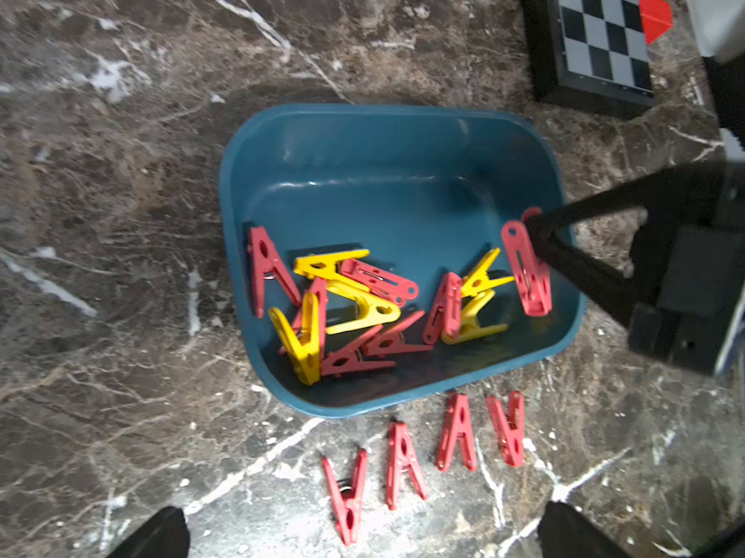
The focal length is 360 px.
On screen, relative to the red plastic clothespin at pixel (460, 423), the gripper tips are lower.
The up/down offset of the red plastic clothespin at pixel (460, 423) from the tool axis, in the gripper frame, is 10.8 cm down.
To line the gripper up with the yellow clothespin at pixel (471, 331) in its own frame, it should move 8.8 cm right and 5.2 cm down.
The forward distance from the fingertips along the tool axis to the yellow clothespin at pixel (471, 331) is 18.7 cm.
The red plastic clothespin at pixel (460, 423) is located 20.1 cm from the end effector's fingertips.
